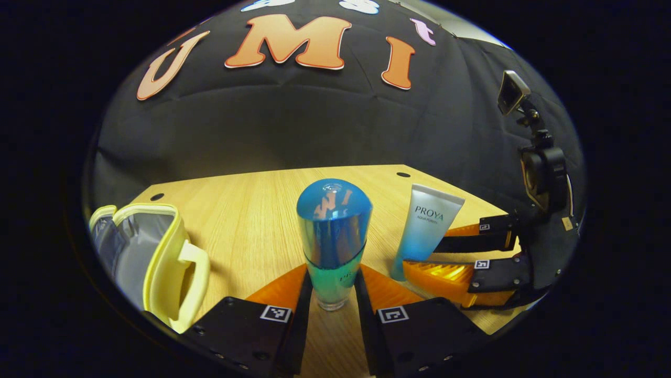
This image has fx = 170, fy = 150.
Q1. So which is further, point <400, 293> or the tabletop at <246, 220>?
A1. Looks like the tabletop at <246, 220>.

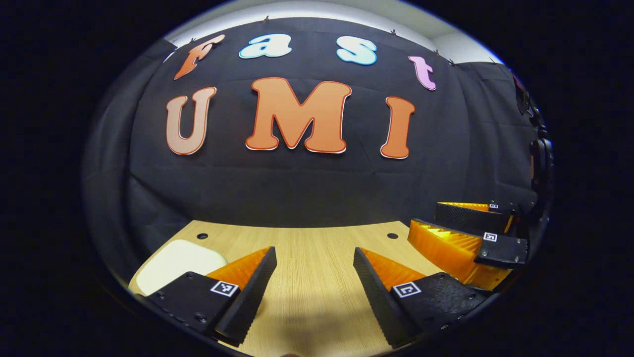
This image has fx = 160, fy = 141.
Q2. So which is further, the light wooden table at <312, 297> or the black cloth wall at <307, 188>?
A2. Looks like the black cloth wall.

